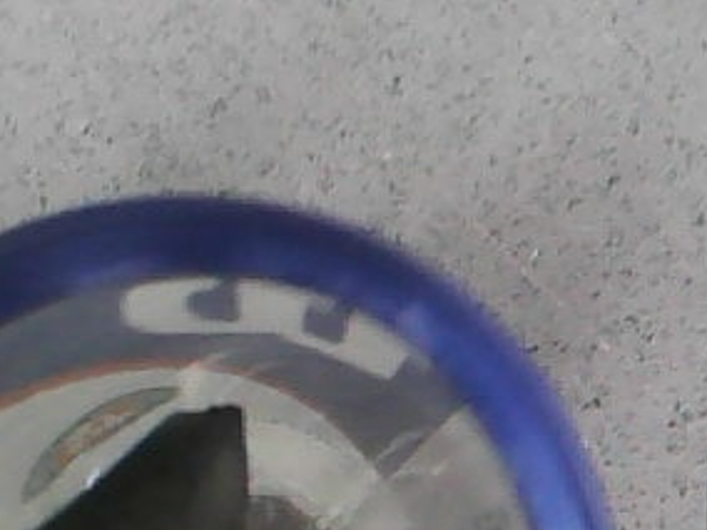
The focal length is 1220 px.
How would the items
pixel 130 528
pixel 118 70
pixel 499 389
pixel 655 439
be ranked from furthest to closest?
pixel 118 70 > pixel 655 439 > pixel 499 389 > pixel 130 528

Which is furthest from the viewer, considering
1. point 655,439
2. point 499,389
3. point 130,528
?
point 655,439

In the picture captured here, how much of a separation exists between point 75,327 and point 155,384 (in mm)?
13

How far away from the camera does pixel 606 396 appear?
0.330 meters

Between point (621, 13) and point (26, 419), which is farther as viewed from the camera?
point (621, 13)

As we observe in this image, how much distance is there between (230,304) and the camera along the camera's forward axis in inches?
5.80

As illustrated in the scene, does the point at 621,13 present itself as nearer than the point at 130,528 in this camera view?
No

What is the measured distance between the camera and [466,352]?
0.135m

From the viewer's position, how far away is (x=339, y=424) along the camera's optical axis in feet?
0.508

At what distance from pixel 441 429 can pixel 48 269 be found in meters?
0.048

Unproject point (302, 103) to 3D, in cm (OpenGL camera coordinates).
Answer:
(-1.5, 4.7, -35.3)

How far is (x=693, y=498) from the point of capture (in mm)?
322

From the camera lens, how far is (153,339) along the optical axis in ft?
0.492

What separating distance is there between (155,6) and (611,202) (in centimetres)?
14.4

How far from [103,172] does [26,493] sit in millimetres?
203

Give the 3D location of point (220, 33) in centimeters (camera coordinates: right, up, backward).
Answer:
(-3.9, 6.8, -35.9)

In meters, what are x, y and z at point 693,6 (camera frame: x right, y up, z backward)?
(0.106, 0.081, -0.369)

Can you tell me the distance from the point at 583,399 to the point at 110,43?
0.549 ft

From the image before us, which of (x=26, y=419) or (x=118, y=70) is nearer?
(x=26, y=419)

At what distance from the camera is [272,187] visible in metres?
0.345

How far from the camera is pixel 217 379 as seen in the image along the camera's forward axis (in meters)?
0.154

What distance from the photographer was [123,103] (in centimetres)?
35.1

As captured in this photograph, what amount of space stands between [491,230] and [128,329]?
0.206 metres
